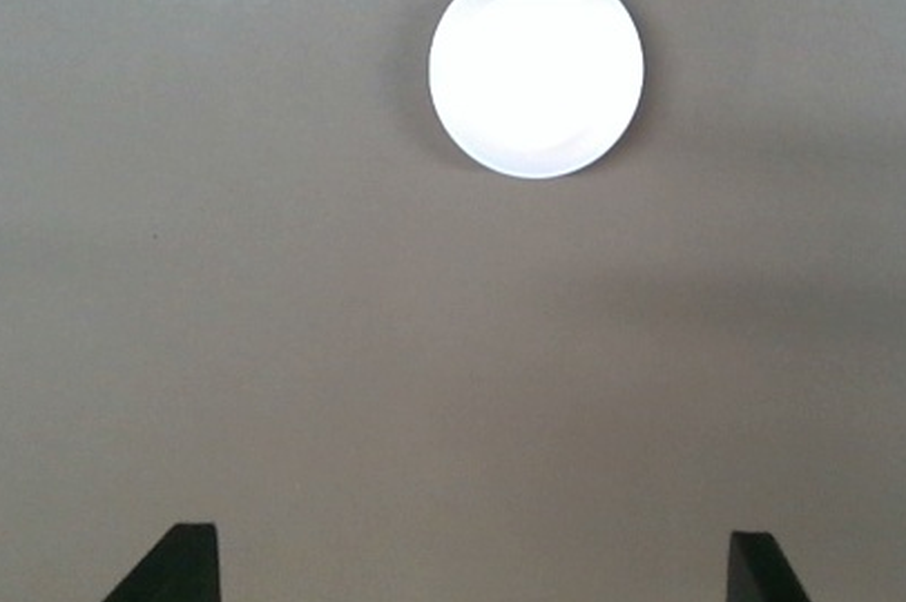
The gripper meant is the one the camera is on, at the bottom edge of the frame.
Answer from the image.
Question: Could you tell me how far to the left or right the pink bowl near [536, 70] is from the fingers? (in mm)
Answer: right 14

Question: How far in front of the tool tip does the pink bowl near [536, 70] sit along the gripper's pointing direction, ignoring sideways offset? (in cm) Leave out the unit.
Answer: 36.9

